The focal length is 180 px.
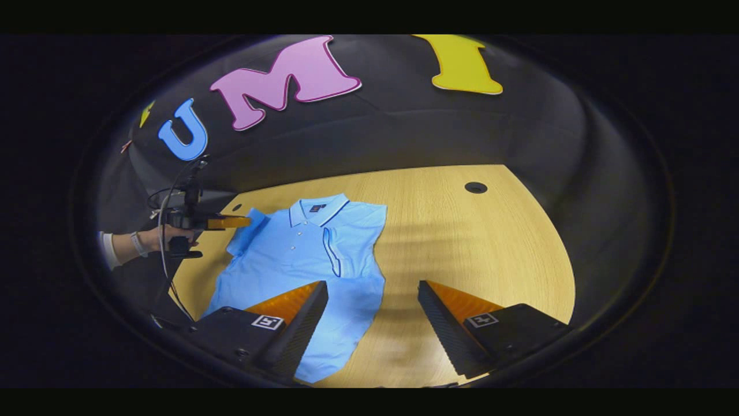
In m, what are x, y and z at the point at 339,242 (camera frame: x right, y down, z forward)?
(-0.061, 0.049, 0.352)

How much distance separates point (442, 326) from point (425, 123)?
1.542 feet

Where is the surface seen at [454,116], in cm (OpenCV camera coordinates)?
(21.8, -30.9, 32.3)

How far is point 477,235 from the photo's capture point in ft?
0.968

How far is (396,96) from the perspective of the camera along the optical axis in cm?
29.5

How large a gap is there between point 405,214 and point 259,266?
14.63 inches

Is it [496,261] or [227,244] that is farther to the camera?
[227,244]

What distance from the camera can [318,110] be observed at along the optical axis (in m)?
0.332

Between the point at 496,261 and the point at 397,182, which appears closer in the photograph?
the point at 496,261

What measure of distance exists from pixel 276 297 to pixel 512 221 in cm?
43.9

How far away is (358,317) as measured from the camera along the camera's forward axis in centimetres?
23.6

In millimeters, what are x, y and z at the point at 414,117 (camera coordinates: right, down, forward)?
(111, -297, 350)

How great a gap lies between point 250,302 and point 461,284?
0.423 m

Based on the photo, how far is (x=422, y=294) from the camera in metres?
0.132

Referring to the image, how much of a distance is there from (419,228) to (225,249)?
0.599m

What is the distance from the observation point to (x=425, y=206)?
0.385 m

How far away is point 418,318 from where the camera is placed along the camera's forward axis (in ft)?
0.712

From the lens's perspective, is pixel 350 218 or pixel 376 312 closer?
pixel 376 312

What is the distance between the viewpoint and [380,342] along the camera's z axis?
19.8 cm

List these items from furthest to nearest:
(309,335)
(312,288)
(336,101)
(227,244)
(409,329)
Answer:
(227,244)
(336,101)
(409,329)
(312,288)
(309,335)

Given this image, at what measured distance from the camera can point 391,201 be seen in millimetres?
420

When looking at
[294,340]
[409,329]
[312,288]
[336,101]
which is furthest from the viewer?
[336,101]

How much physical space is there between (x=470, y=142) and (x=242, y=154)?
75.6cm
